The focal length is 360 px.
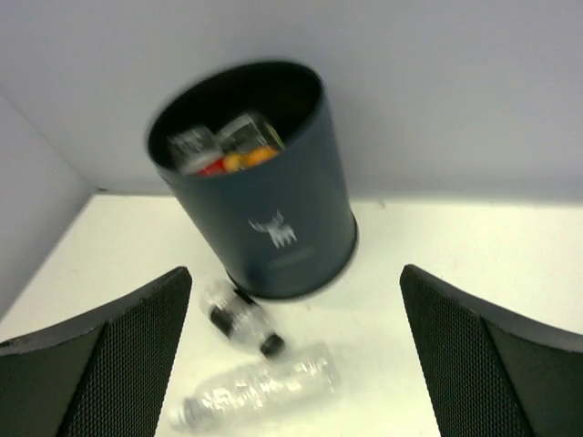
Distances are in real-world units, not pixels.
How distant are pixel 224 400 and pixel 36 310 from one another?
17.35 inches

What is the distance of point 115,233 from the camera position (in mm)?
715

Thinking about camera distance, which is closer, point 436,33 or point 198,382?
point 436,33

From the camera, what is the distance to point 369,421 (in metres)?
0.414

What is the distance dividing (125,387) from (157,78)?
57.4cm

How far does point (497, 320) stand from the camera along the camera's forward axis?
87mm

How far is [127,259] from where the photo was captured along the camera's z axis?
0.664m

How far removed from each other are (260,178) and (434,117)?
0.289 meters

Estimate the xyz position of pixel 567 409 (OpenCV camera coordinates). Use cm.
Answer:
(4.6, 3.2, 6.1)

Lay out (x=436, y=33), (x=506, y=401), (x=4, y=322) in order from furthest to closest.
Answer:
1. (x=4, y=322)
2. (x=436, y=33)
3. (x=506, y=401)

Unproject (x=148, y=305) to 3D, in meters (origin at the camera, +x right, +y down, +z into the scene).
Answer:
(-0.046, 0.025, 0.108)

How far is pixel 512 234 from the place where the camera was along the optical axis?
519 mm

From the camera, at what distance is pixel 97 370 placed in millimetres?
81

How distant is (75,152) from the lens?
2.514 feet

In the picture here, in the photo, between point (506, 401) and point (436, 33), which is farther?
point (436, 33)

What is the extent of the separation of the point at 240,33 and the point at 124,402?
48.8 centimetres

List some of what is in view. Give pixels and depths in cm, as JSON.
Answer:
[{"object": "bin", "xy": [264, 209], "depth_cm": 38.7}]

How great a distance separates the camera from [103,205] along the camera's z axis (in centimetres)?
78.1
